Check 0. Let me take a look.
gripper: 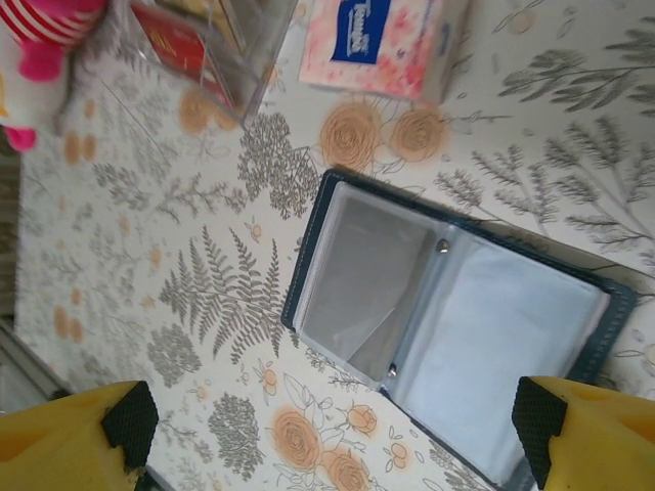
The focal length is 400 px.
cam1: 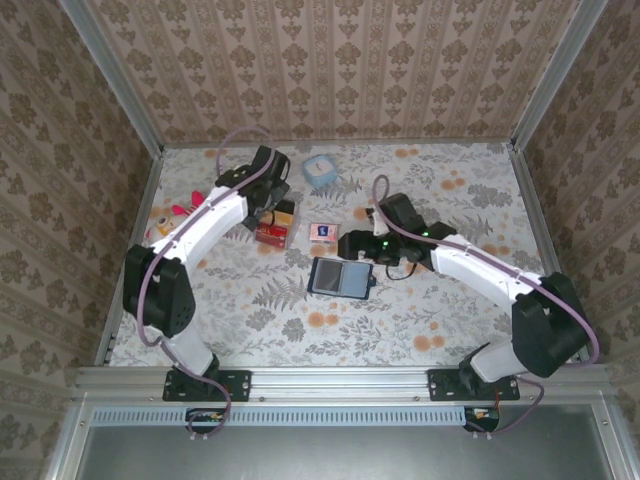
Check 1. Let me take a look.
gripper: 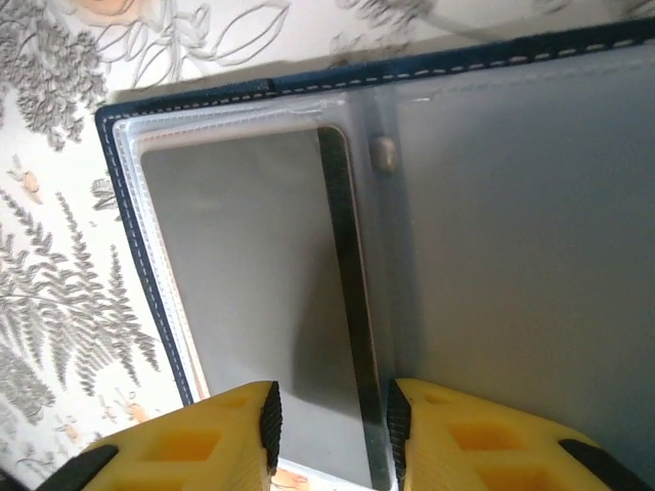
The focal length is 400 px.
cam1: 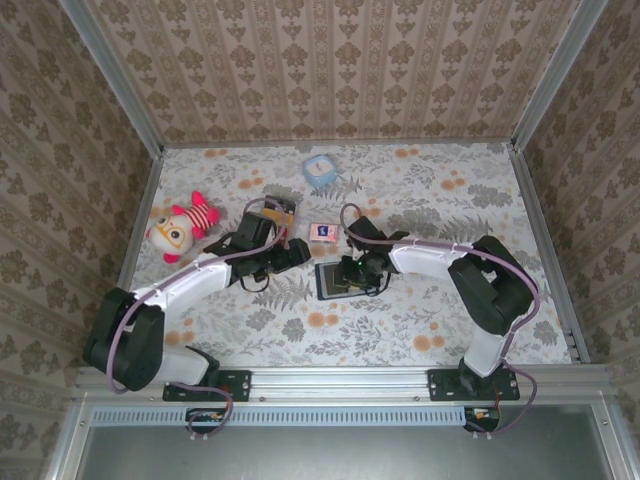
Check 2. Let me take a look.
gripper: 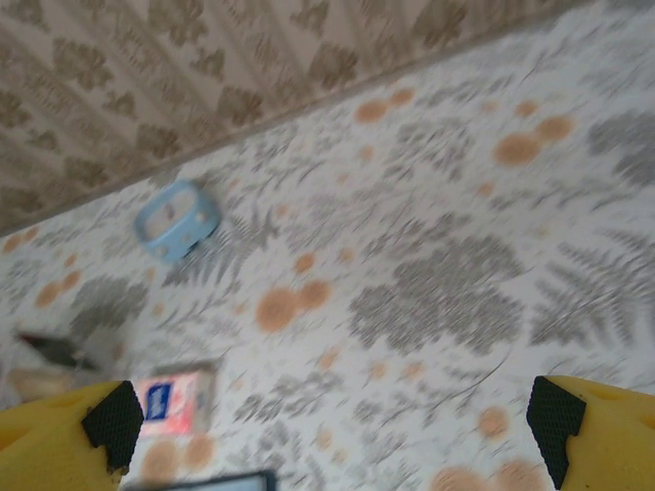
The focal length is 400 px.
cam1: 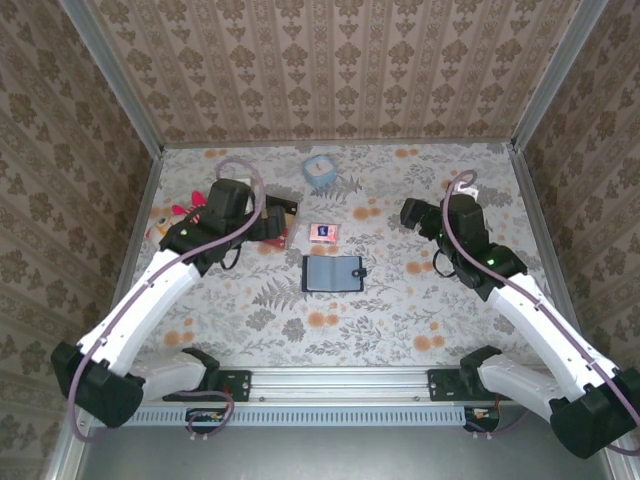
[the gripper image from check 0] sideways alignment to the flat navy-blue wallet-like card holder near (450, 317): Right by 2.2 inches.
